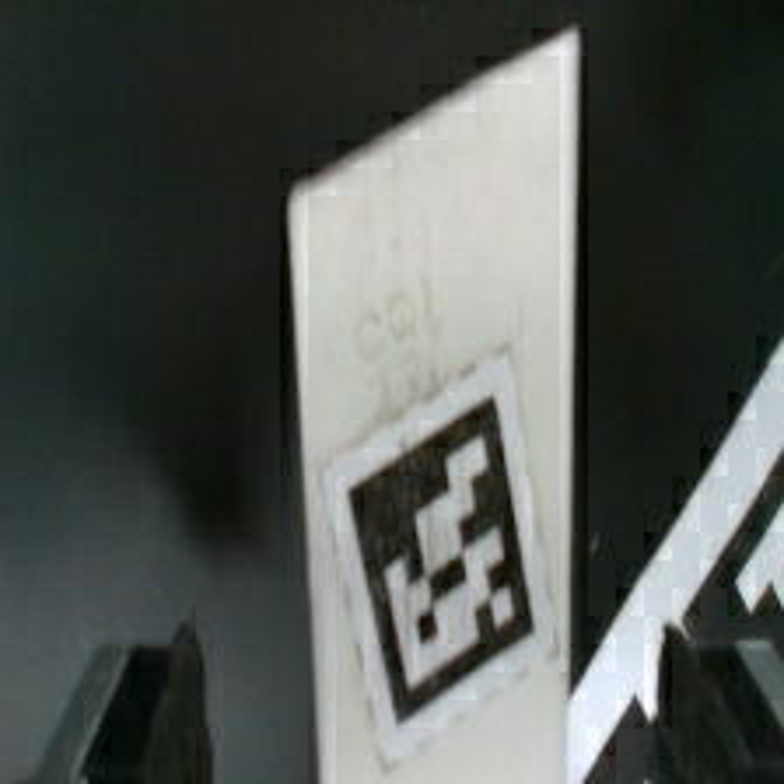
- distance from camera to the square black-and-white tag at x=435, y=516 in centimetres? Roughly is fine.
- roughly 7 cm
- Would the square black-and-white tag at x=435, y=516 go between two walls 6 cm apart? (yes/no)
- yes
